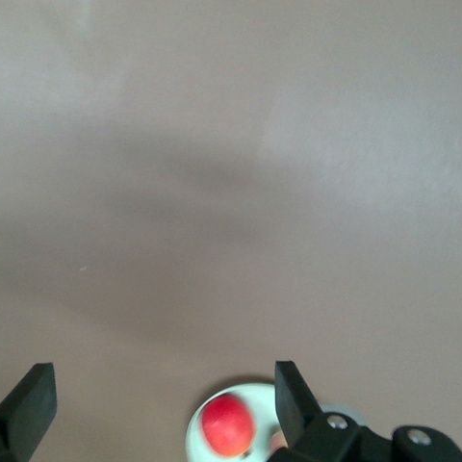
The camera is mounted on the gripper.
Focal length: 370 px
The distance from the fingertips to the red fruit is 39.3 centimetres.
